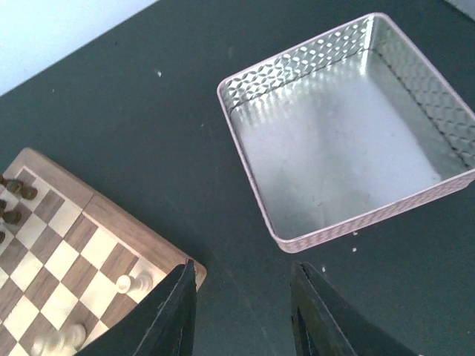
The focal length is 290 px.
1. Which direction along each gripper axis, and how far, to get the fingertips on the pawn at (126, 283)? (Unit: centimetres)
Left by 8.9 centimetres / down by 10.0 centimetres / forward by 9.4 centimetres
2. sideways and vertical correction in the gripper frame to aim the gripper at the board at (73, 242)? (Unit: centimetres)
Left by 16.7 centimetres / down by 11.2 centimetres
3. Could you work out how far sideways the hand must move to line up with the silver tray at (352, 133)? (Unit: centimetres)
Right by 10.7 centimetres
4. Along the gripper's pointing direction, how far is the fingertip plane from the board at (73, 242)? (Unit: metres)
Around 0.157 metres
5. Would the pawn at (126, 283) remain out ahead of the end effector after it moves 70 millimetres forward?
Yes
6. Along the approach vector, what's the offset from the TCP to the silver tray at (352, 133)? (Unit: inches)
Around 7.9 inches
